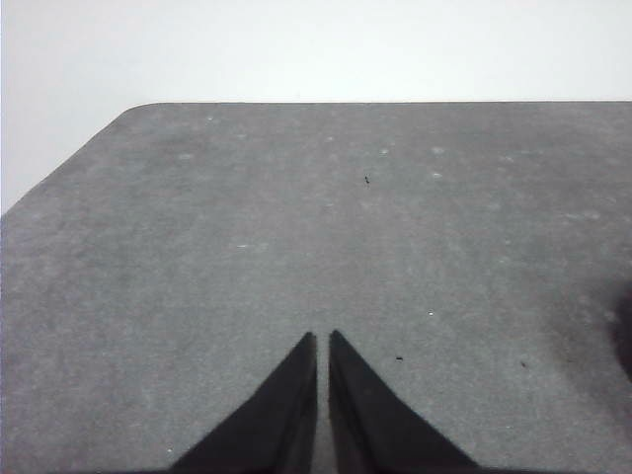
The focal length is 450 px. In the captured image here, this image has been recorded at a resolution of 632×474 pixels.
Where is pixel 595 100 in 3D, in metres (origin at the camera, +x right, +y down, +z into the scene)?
(0.433, -0.219, 0.716)

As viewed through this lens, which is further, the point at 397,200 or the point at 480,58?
the point at 480,58

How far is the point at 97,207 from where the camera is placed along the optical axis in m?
0.429

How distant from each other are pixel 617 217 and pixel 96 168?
0.535 meters

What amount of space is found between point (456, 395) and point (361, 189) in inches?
10.10

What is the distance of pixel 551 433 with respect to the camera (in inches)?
9.06

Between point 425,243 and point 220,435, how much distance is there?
12.61 inches

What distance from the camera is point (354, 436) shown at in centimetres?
8.0

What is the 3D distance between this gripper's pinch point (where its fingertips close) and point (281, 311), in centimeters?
18.7

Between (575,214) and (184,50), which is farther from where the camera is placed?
(184,50)

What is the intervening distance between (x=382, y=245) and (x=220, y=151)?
268 millimetres

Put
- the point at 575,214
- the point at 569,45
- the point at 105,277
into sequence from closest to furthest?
the point at 105,277 < the point at 575,214 < the point at 569,45

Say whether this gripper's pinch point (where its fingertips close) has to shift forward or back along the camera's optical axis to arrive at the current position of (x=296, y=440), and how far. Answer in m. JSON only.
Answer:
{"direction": "back", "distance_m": 0.037}

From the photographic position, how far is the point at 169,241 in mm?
380

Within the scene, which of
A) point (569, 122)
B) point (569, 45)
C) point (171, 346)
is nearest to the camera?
point (171, 346)

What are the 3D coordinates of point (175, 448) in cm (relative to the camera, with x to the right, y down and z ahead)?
(-7.3, 10.4, 22.3)

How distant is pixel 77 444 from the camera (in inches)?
8.83

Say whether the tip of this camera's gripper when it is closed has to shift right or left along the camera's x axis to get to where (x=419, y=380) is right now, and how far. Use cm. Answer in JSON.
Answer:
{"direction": "right", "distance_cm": 5.4}

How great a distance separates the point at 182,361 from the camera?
27.0 centimetres

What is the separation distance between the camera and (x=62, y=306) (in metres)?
0.312

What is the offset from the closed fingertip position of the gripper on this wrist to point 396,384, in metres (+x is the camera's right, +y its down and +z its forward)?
(0.040, 0.054, 0.132)

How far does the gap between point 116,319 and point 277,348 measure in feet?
0.370

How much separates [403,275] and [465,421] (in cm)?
12.6

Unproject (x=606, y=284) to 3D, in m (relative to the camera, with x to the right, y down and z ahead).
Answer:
(0.207, 0.035, 0.330)

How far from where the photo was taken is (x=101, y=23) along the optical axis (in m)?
0.640

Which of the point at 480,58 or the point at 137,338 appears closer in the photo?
the point at 137,338

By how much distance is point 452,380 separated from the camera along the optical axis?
25.8cm
